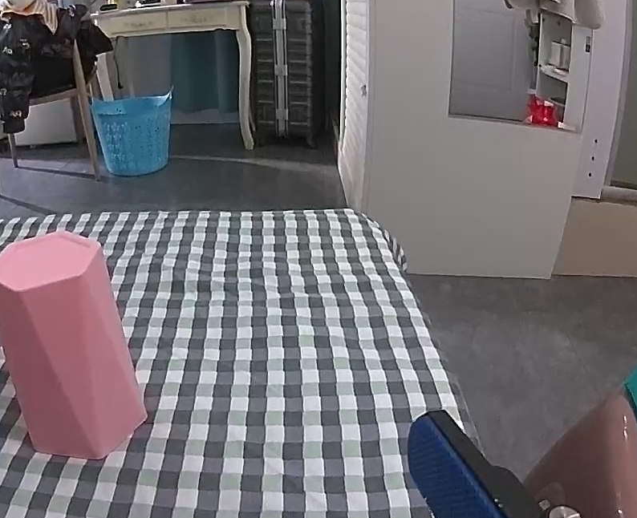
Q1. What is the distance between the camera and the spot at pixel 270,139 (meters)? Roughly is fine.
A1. approximately 2.39 meters

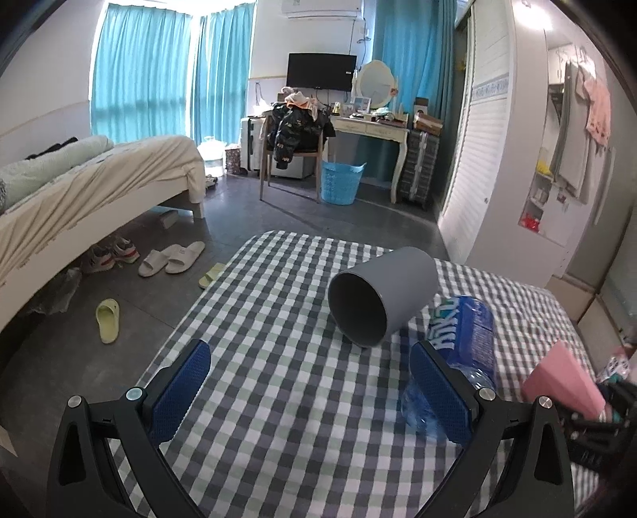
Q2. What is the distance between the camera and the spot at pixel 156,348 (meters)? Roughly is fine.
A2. approximately 0.74 meters

